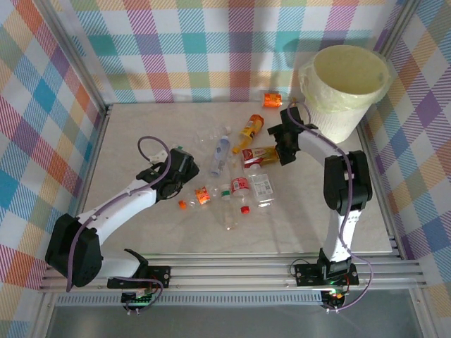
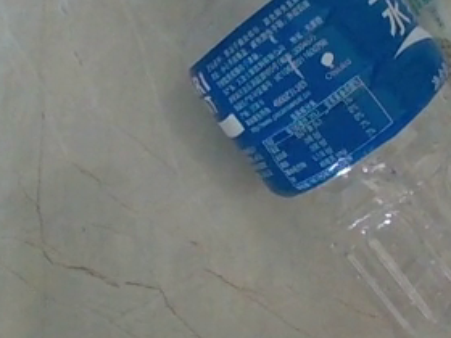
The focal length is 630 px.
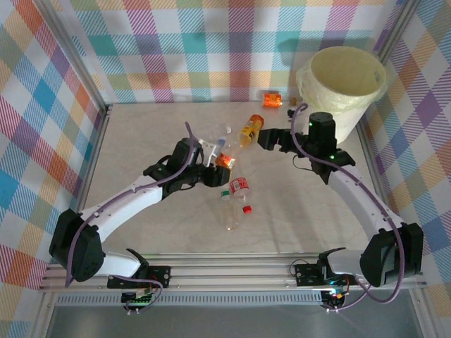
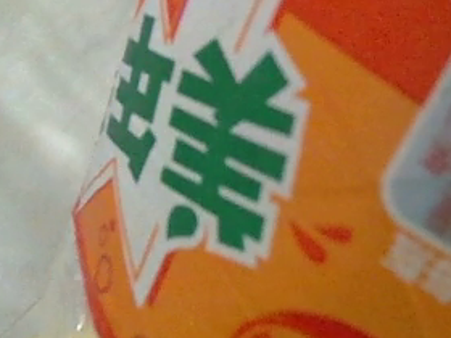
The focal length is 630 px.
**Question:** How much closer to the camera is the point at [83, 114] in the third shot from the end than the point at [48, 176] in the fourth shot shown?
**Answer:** 74 mm

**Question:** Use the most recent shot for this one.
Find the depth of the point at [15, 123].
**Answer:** 275 mm

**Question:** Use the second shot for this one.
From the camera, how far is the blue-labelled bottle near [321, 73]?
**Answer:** 153 mm

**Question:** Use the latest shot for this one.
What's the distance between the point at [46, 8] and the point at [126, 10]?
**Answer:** 37 mm

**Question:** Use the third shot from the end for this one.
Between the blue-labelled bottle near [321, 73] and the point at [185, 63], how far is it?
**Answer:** 67 mm

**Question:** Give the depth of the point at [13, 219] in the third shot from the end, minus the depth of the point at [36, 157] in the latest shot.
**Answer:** -79 mm

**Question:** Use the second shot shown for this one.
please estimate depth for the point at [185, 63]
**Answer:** 208 mm

